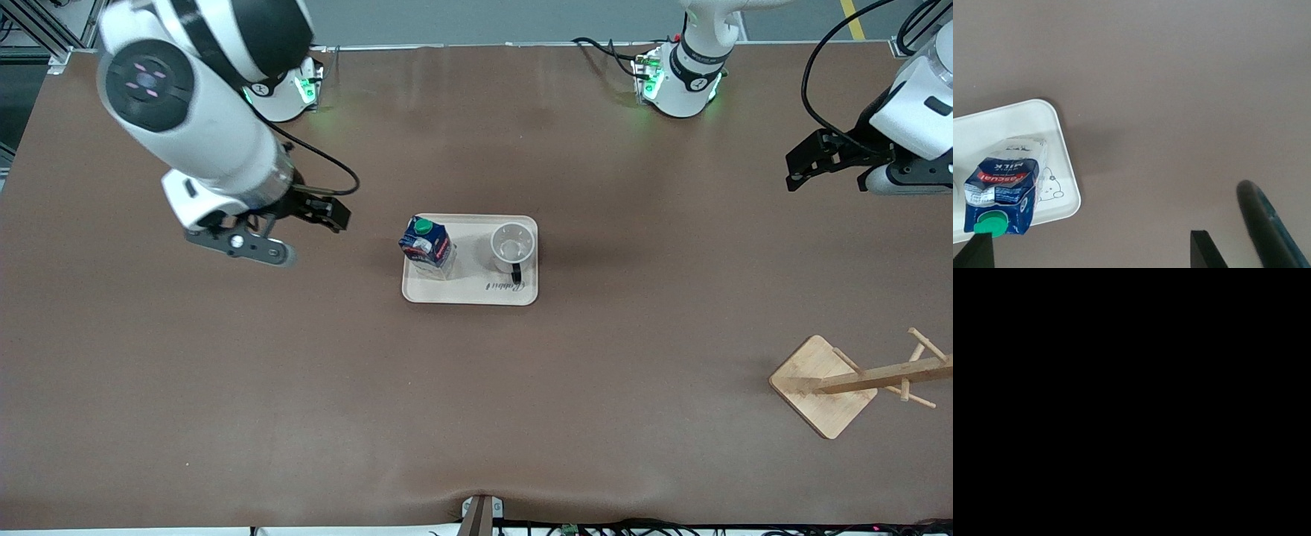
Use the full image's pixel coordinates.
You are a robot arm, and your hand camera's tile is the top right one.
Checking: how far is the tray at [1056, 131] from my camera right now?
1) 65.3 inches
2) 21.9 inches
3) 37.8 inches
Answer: 2
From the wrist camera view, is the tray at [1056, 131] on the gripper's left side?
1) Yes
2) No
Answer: 1
